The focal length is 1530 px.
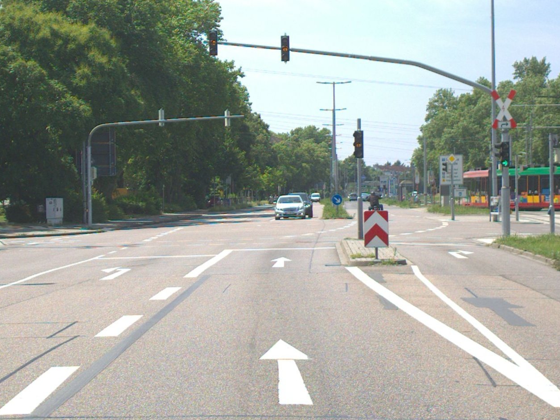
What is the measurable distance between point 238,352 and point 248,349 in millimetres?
198

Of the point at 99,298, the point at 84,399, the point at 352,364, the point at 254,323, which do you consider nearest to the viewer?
the point at 84,399

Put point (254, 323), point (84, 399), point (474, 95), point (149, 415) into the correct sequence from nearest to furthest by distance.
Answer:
point (149, 415), point (84, 399), point (254, 323), point (474, 95)

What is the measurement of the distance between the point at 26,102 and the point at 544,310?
197 feet

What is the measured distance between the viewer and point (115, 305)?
71.3 ft

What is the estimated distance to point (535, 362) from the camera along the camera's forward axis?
1432 cm

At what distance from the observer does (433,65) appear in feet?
160

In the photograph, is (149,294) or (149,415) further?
(149,294)

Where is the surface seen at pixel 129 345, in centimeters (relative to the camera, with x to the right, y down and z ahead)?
(-155, 139, 1568)

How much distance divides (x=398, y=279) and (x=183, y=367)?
13940 millimetres

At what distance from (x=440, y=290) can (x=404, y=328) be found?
7.32 metres

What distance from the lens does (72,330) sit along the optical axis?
1784 cm

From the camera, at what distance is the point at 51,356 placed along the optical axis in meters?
14.9

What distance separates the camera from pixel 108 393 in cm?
1192

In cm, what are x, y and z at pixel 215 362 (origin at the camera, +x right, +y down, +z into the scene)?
(-59, 139, 1394)

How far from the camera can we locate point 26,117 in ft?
254

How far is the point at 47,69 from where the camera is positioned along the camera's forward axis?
255 ft

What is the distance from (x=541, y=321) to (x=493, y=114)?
30.3 metres

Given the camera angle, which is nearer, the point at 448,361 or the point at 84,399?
the point at 84,399

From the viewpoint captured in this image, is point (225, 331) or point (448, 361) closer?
point (448, 361)

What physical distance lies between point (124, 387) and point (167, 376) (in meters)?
0.79

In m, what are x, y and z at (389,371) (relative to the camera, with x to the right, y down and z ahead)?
(0.95, 1.40, 13.40)

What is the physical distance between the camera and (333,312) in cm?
1996
